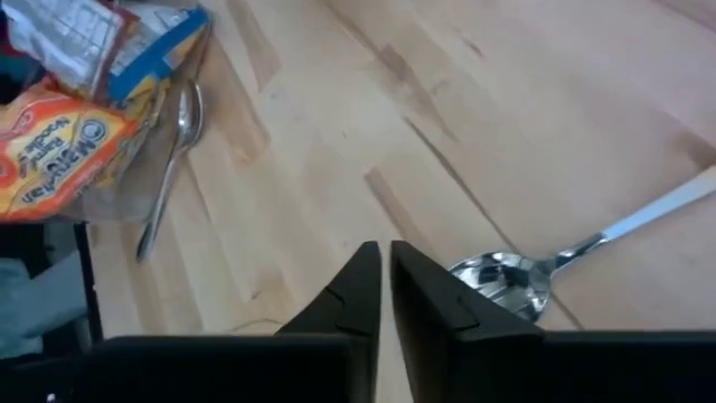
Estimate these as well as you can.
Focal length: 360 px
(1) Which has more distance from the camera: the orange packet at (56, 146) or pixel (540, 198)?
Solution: orange packet at (56, 146)
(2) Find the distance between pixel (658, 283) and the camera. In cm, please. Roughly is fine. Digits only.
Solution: 16
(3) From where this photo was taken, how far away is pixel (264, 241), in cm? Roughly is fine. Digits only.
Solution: 28
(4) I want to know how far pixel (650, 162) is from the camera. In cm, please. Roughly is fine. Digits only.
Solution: 17
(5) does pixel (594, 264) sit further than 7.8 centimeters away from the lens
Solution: yes
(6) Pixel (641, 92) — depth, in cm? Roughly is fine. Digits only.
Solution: 17
